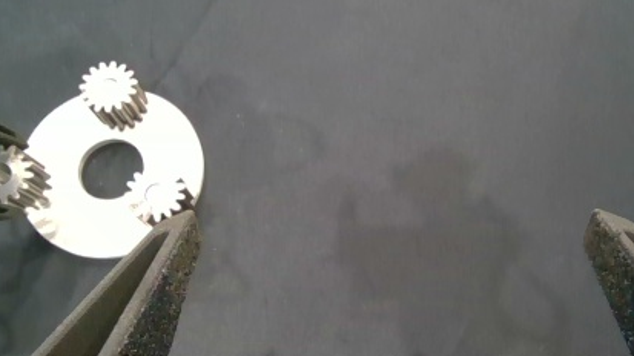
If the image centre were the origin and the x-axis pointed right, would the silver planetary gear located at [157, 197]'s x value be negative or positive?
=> negative
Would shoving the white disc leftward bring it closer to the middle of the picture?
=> no
